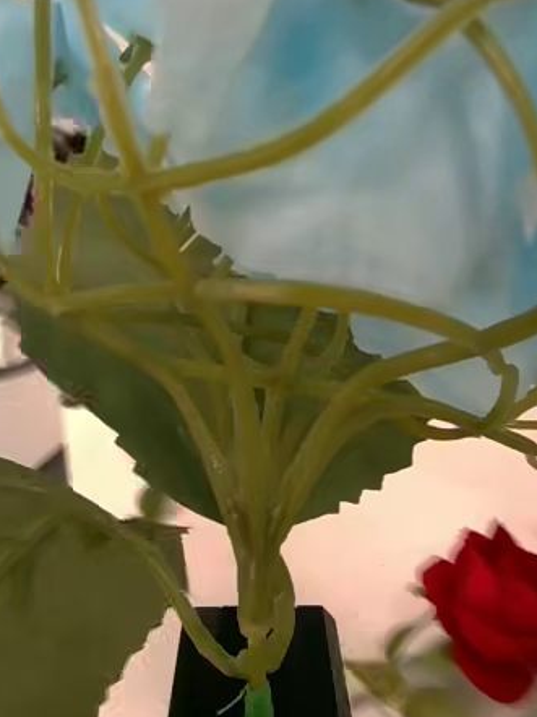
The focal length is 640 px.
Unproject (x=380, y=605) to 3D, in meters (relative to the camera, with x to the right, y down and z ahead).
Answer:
(0.085, 0.188, 0.504)

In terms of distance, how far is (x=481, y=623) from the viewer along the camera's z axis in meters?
0.389

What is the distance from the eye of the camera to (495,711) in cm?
41.0

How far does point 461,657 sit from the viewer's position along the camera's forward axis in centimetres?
39.9

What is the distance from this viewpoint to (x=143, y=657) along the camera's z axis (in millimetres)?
604

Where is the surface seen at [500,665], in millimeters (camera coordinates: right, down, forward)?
(136, 180, 391)

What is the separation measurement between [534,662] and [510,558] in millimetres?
57

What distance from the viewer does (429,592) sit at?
417 millimetres

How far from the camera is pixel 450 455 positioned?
56.6cm

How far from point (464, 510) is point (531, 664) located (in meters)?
0.142

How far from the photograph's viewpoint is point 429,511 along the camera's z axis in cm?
53.7

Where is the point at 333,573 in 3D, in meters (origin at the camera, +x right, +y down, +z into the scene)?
(0.054, 0.178, 0.549)

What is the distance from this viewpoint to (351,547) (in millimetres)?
558

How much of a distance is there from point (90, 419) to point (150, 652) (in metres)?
0.497

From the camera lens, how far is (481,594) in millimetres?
394
